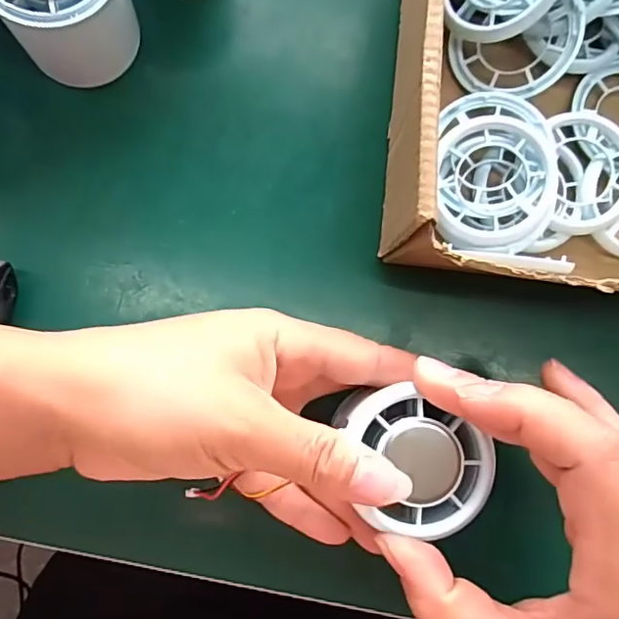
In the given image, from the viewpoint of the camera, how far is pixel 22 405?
0.546ft

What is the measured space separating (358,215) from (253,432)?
13.0 centimetres

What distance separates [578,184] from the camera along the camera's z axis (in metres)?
0.27

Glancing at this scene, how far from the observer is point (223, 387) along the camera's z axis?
0.17 metres

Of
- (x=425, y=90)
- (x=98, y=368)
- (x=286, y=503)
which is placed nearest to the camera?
(x=98, y=368)

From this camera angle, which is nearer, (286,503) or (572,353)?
(286,503)

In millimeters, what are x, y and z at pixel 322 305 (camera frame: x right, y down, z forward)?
(6, -2, 258)

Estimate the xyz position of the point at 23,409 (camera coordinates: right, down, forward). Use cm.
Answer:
(-8.9, 3.1, 16.7)

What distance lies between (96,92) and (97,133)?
19 mm

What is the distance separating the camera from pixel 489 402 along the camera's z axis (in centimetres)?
17.3

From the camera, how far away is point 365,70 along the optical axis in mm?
270

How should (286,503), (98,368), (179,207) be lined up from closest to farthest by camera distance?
(98,368), (286,503), (179,207)

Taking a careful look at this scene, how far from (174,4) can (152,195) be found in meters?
0.09

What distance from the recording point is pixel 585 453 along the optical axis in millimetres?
157

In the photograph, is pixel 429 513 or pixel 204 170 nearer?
pixel 429 513

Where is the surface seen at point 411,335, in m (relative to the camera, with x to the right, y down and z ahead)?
(0.049, 0.013, 0.261)

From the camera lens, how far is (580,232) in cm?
26.4

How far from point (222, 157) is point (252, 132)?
0.02 metres

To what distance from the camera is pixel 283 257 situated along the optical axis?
256 mm

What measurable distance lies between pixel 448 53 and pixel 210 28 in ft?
0.38

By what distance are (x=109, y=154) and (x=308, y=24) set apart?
11.6 centimetres

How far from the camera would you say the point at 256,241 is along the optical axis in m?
0.25
